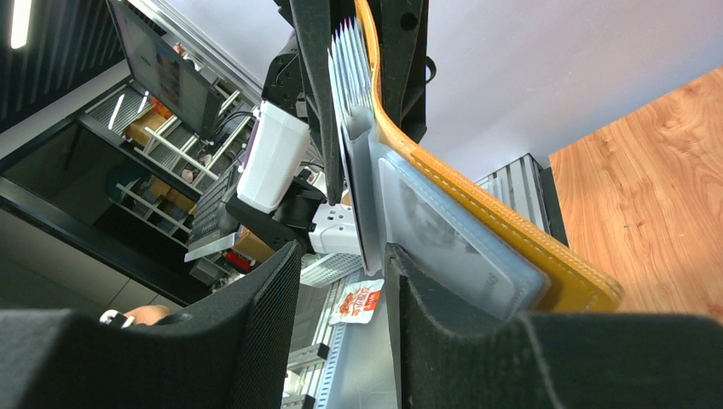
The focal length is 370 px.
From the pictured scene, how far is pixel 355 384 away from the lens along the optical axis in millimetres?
670

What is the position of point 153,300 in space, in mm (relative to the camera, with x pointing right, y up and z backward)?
(-2249, -1080, -4009)

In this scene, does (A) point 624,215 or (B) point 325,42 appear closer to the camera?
(B) point 325,42

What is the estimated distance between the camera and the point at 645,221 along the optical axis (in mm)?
446

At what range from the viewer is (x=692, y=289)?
36.8 centimetres

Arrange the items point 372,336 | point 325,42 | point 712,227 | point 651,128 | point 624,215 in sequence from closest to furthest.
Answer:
point 325,42
point 712,227
point 624,215
point 651,128
point 372,336

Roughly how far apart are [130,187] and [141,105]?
0.991 meters

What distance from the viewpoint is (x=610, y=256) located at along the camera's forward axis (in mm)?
455

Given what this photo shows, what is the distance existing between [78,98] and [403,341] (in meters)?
5.031

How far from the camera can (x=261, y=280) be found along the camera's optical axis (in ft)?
0.327

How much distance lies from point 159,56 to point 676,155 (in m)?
0.758

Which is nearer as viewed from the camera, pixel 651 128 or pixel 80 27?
pixel 651 128

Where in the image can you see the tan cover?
(503,234)

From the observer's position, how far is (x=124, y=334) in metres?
0.041

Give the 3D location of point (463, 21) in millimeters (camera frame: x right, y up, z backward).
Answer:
(164, 282, -568)

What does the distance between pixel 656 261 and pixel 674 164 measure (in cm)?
14.3

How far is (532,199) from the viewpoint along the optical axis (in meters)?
0.618

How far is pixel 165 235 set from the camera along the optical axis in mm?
4531
